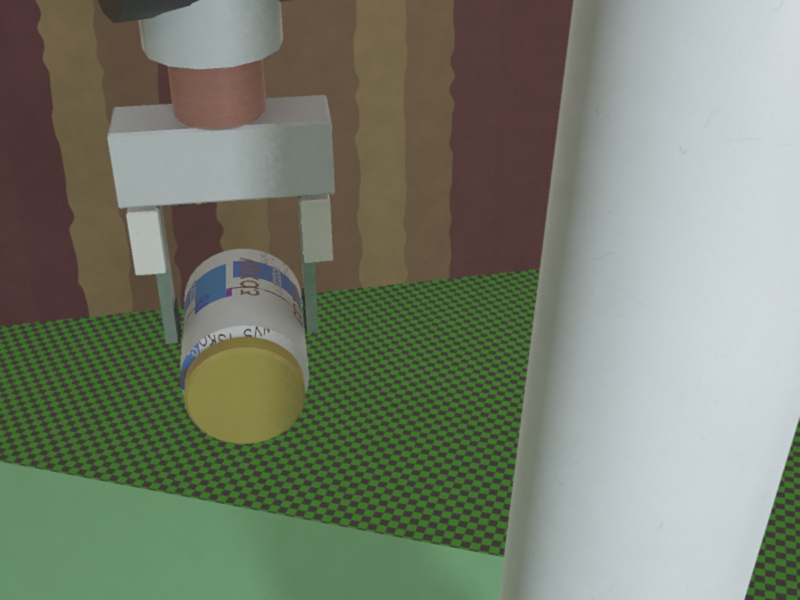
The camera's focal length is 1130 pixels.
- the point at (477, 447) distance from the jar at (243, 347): 64 inches
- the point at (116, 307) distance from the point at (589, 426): 99 inches
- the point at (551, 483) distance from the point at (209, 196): 15 inches
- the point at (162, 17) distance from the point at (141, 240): 6 inches
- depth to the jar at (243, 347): 26 inches
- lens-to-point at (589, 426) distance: 11 inches
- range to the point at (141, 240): 26 inches
